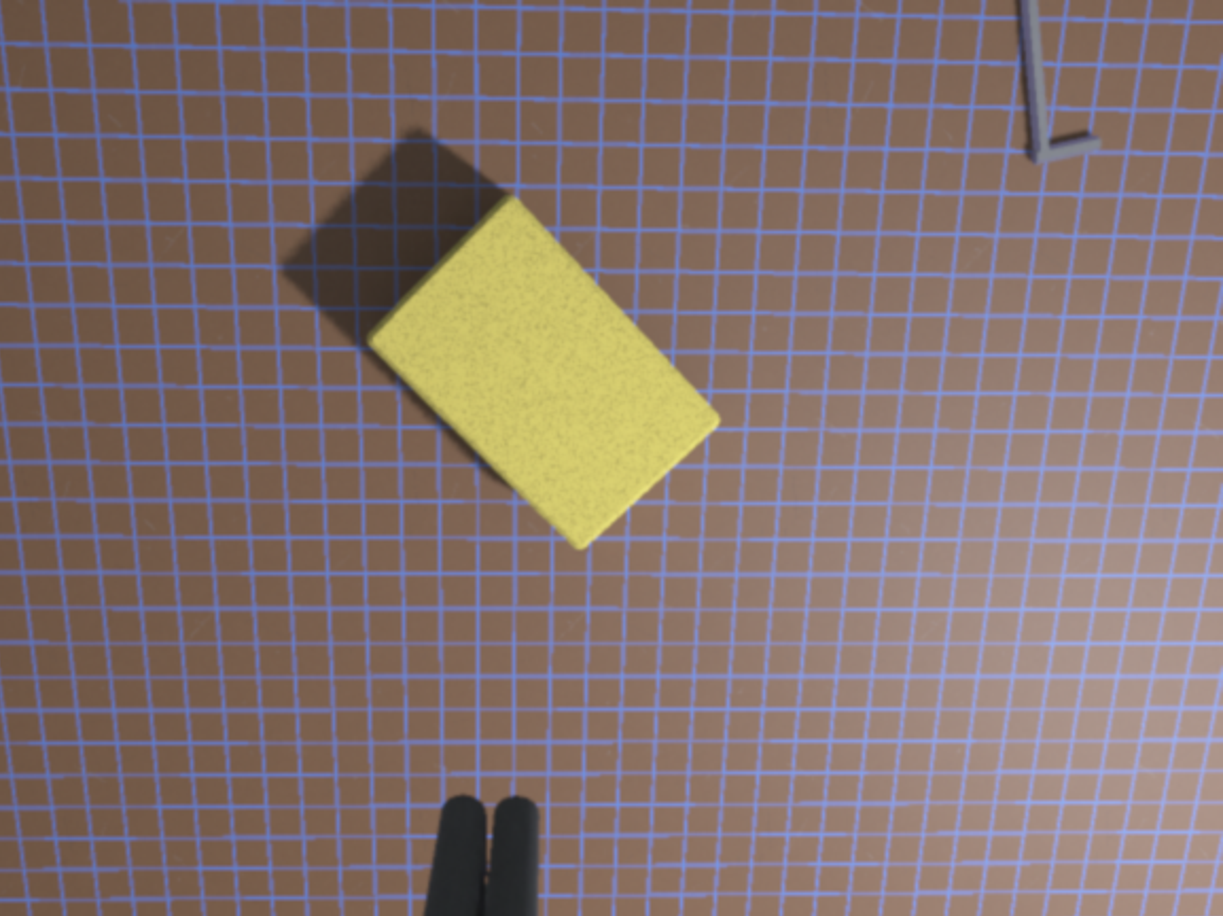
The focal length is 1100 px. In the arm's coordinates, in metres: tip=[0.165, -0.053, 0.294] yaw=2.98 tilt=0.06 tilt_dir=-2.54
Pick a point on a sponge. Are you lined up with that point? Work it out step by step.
Sponge: at (543, 374)
Where the gripper would land: (501, 407)
Error right in the image ≈ 0.015 m
Error up in the image ≈ 0.013 m
Image right, in the arm's axes = (cos(yaw), sin(yaw)) = (cos(2.98), sin(2.98)) = (-0.987, 0.161)
Image up, in the arm's axes = (-sin(yaw), cos(yaw)) = (-0.161, -0.987)
Move = error right · image right + error up · image up = 0.015 · (-0.987, 0.161) + 0.013 · (-0.161, -0.987) = (-0.017, -0.010) m
Goal = tip + move = (0.165, -0.053) + (-0.017, -0.010) = (0.148, -0.063) m
Length of the move = √((-0.017)² + (-0.010)²) = 0.01972 m
Lined up (within 0.02 m)? 0.01972 < 0.02, so yes
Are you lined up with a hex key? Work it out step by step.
Hex key: at (1037, 98)
Where the gripper would land: (501, 407)
Error right in the image ≈ 0.193 m
Error up in the image ≈ 0.108 m
Image right, in the arm's axes = (cos(yaw), sin(yaw)) = (cos(2.98), sin(2.98)) = (-0.987, 0.161)
Image up, in the arm's axes = (-sin(yaw), cos(yaw)) = (-0.161, -0.987)
Move = error right · image right + error up · image up = 0.193 · (-0.987, 0.161) + 0.108 · (-0.161, -0.987) = (-0.208, -0.076) m
Goal = tip + move = (0.165, -0.053) + (-0.208, -0.076) = (-0.043, -0.129) m
Length of the move = √((-0.208)² + (-0.076)²) = 0.221 m
Lined up (within 0.02 m)? 0.221 ≥ 0.02, so no
